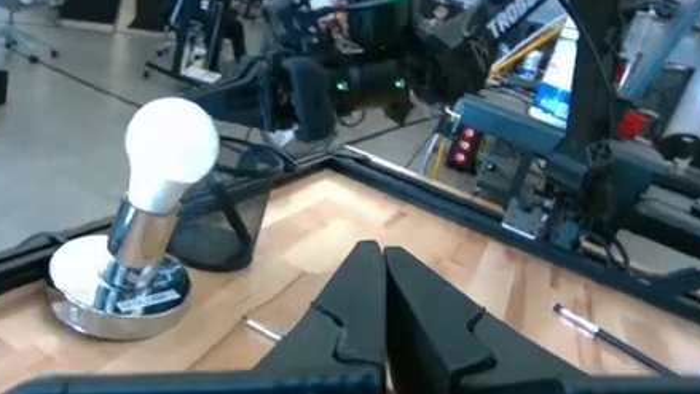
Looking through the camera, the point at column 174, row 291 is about 331 mm away.
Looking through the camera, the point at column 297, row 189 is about 529 mm away.
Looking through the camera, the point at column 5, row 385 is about 247 mm away.
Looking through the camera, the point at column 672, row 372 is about 422 mm away.
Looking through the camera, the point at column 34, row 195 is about 1813 mm away.
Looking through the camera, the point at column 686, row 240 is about 674 mm away.
